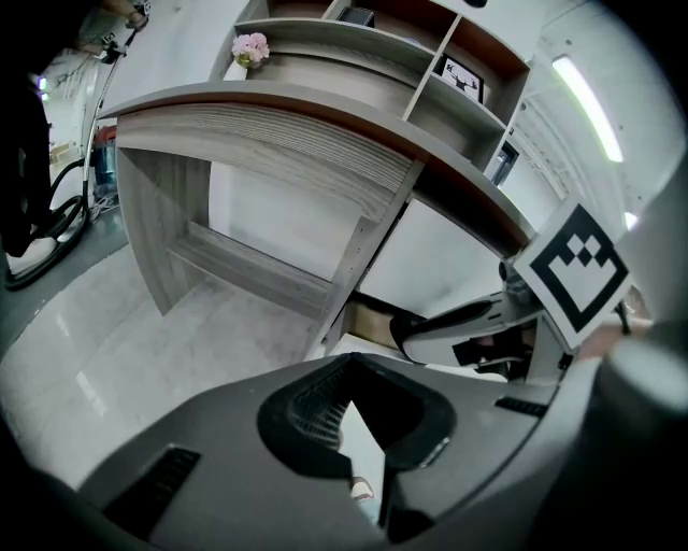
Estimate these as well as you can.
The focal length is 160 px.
- distance camera the point at [301, 301]
- Looks like 48.7 cm.
- What distance separates the point at [199, 216] from the camera?
- The point at [199, 216] sits about 49.5 cm away.
- i need the depth for the point at [317, 174]
- Maybe 14.4 cm.
- which is deeper the point at [217, 366] or the point at [446, 276]
- That would be the point at [217, 366].
- What distance separates the point at [280, 305] from the camera?
- Depth: 44.7 cm.
- Give me the depth of the point at [266, 348].
- About 57.0 cm.
- how far away is the point at [199, 216] from the point at [217, 366]
- About 57.4 cm apart.
